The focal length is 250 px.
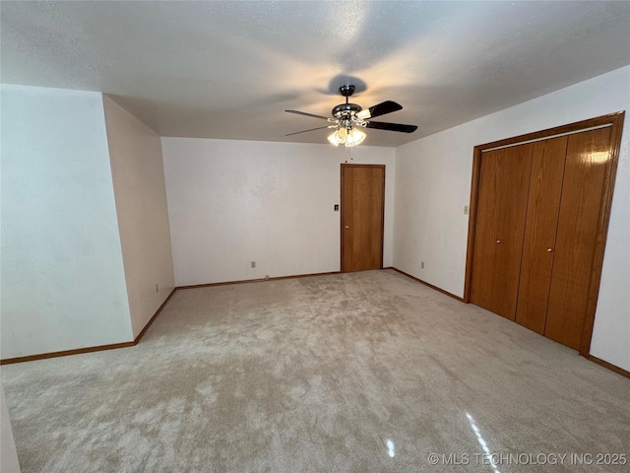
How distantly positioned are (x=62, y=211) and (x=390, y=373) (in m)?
3.12

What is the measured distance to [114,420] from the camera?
166 cm

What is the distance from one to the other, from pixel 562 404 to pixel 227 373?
243 centimetres

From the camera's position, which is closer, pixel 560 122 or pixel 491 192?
pixel 560 122

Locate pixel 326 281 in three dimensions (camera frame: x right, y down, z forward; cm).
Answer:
(19, 77, 433)

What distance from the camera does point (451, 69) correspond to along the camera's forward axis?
186 cm

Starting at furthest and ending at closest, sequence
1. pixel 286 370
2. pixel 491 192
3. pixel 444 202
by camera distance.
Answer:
pixel 444 202
pixel 491 192
pixel 286 370

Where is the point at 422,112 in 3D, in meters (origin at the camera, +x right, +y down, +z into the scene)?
(1.19, -1.36, 2.79)

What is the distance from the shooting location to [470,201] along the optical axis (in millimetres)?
3250

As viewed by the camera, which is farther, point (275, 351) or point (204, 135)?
point (204, 135)

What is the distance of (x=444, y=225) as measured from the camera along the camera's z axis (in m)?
3.68

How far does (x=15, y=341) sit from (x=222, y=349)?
5.94ft

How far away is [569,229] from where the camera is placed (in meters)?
2.31

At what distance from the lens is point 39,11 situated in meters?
1.25

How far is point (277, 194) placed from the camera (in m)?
4.25

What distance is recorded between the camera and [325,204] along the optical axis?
4500 mm

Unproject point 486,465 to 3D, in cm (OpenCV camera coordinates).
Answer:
(92, 122, 135)

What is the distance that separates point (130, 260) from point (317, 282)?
104 inches

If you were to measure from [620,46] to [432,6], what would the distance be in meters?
1.44

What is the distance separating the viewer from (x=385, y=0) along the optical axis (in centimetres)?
121

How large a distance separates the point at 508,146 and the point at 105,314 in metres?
4.54

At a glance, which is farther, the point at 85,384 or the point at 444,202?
the point at 444,202

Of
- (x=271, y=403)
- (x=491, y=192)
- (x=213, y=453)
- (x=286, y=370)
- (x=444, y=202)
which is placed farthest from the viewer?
(x=444, y=202)
